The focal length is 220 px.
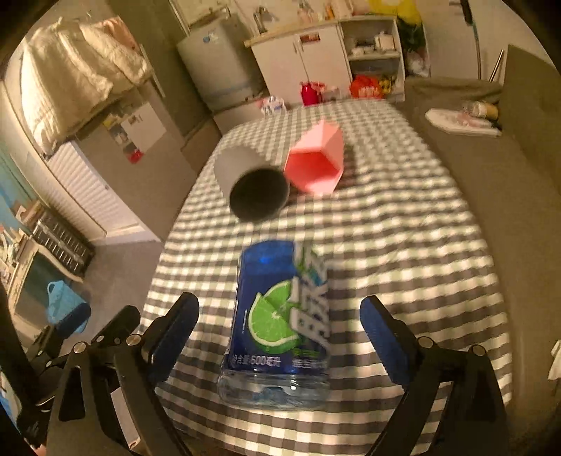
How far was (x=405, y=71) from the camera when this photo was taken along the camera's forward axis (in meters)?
1.284

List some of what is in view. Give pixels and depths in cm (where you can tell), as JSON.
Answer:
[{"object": "blue lime-label bottle", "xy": [276, 315], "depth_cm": 11.4}, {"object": "grey cushioned seat", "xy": [491, 182]}, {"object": "grey cup", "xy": [252, 182], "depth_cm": 27.7}]

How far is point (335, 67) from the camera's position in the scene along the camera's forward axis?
129.6cm

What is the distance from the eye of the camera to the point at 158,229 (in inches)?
46.60

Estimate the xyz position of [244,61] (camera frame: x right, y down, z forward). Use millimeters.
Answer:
(-294, -1426, 1332)

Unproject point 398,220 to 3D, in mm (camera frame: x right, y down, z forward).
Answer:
(118, -16, 194)

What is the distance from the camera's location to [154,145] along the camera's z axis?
112.9 cm

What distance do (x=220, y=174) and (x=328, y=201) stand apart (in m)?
0.135

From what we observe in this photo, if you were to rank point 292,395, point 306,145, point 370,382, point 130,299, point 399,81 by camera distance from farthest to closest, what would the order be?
1. point 399,81
2. point 130,299
3. point 306,145
4. point 370,382
5. point 292,395

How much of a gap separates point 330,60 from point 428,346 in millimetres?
1881

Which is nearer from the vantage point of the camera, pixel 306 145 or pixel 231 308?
pixel 231 308

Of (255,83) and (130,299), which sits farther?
(255,83)

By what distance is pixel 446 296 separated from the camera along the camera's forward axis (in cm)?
13.5

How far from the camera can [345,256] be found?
0.194 meters

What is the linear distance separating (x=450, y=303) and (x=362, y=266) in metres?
0.089

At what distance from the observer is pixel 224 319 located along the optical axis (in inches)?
7.64

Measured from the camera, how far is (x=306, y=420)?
117 mm

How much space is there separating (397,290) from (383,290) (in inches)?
0.49
